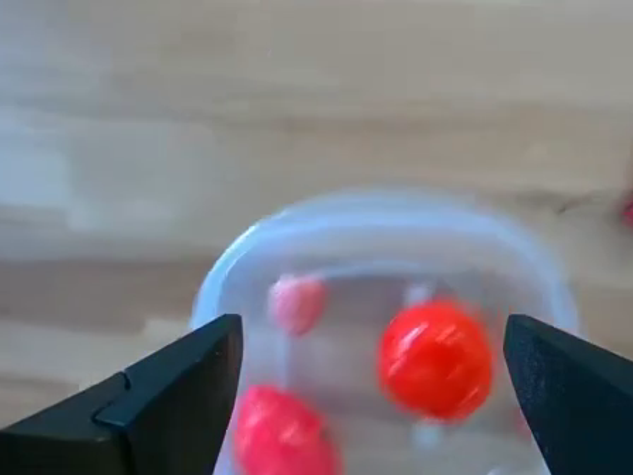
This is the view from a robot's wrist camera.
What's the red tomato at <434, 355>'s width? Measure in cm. 5.3 cm
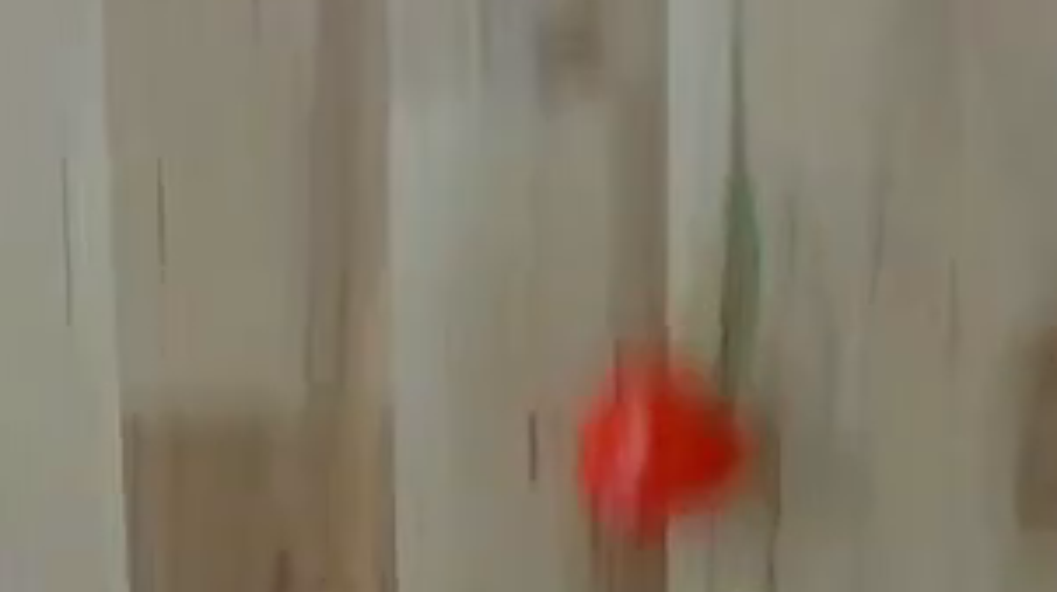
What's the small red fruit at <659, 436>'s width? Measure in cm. 2.4 cm
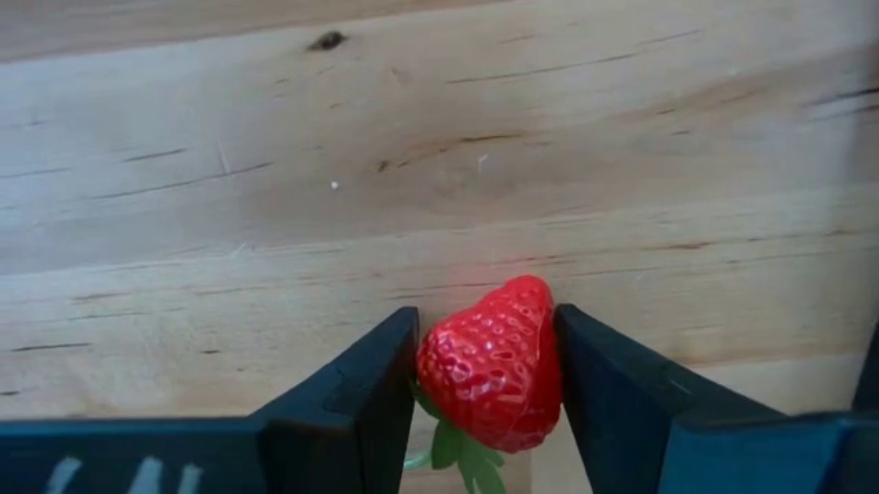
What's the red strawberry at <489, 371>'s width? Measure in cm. 2.9 cm
